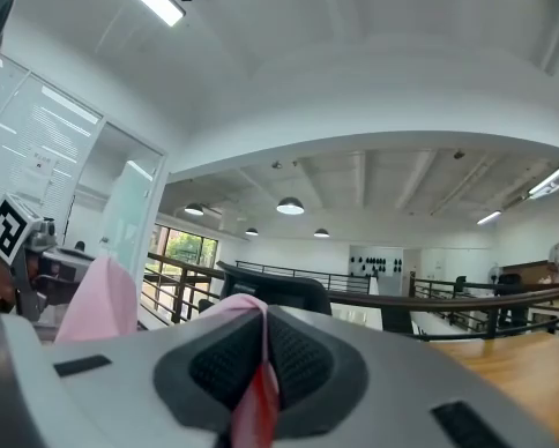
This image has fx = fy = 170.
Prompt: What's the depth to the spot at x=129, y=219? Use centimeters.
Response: about 199.0 cm

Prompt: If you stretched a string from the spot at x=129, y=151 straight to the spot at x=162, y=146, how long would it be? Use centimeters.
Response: about 50.5 cm

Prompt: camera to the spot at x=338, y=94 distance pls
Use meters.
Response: about 1.524 m

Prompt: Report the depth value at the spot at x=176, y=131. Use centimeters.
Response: about 239.9 cm

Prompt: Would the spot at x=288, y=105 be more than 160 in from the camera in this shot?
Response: no

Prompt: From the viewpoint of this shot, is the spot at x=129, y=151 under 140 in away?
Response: yes

